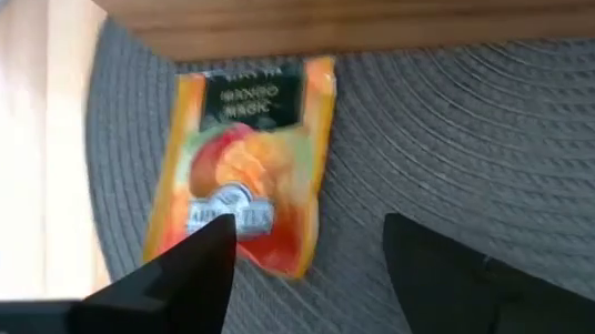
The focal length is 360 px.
> Along the approach direction, how far must the gripper still advance to reach the wooden tray at (x=366, y=7) (centimetres)?
2 centimeters
> In this picture, the wooden tray at (x=366, y=7) is left of the gripper or right?
Right
> Before grasping, in my camera's picture, do I need to go up or down to point straight at the wooden tray at (x=366, y=7)?
Up
